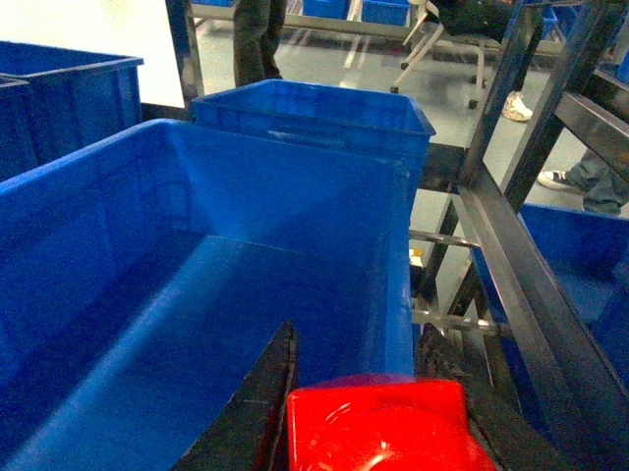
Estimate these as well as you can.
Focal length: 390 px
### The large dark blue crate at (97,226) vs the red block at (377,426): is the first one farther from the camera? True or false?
true

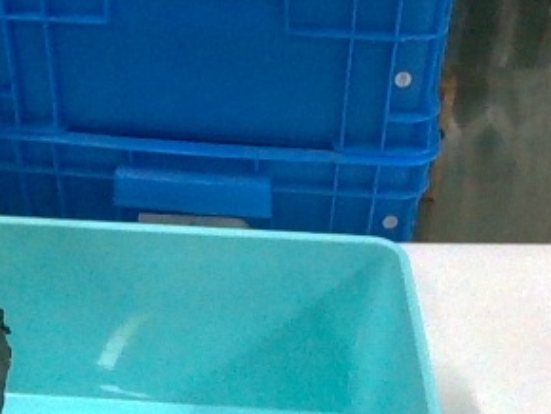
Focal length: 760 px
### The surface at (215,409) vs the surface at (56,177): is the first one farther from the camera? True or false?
false

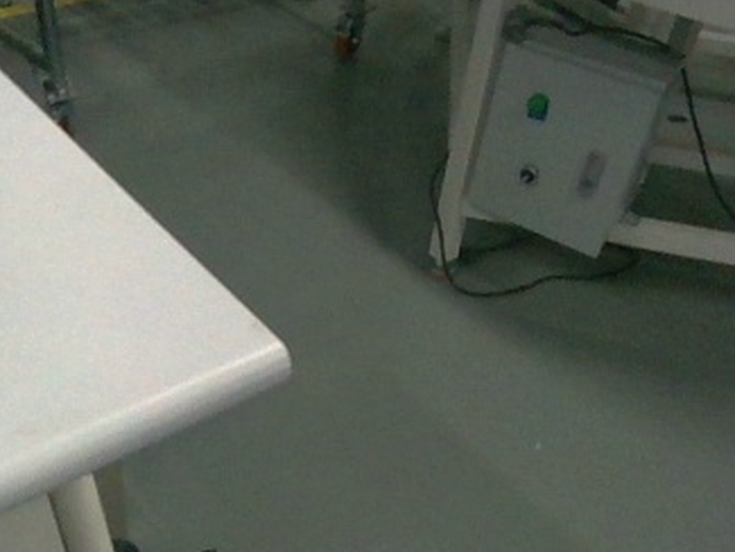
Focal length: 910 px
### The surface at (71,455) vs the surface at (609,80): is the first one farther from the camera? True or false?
false

